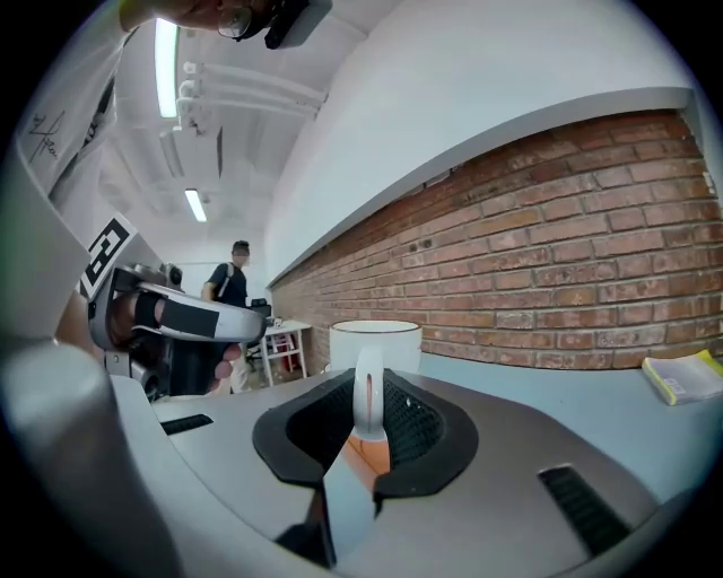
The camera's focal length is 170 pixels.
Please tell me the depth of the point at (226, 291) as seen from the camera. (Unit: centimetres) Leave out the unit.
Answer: 130
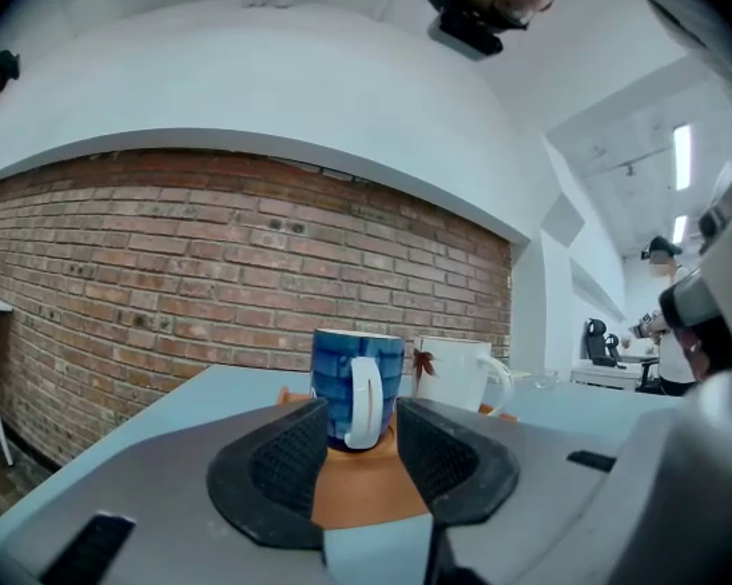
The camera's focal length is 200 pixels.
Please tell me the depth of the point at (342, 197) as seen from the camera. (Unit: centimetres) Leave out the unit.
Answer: 67
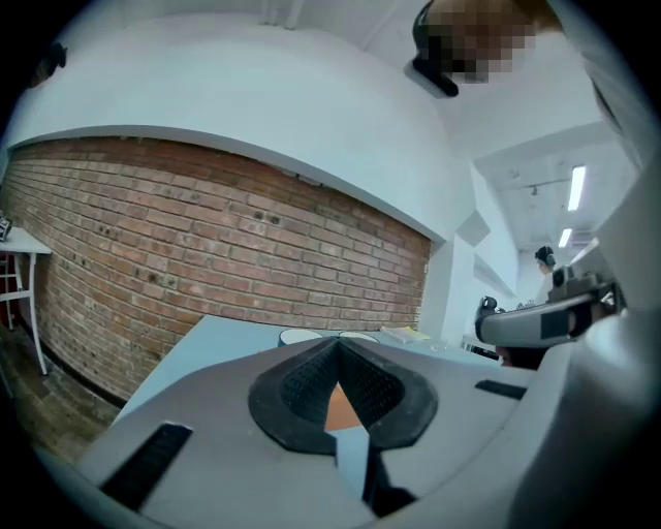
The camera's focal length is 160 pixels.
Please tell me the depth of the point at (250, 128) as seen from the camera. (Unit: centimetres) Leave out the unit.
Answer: 44
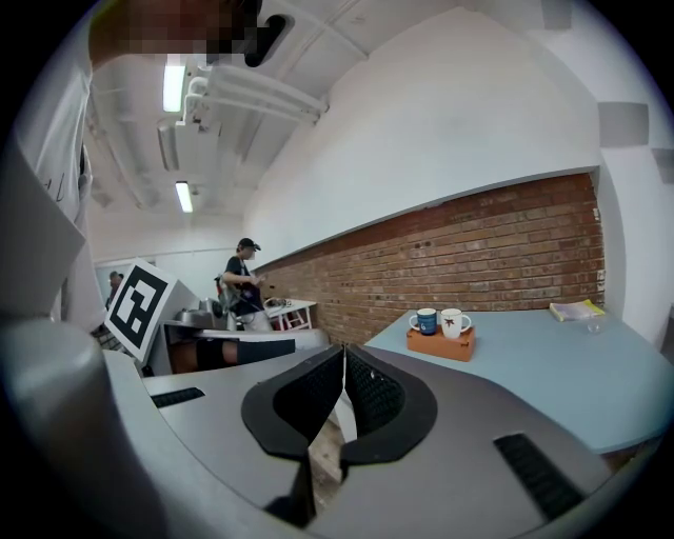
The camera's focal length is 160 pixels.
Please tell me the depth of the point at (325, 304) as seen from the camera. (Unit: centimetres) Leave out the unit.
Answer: 179
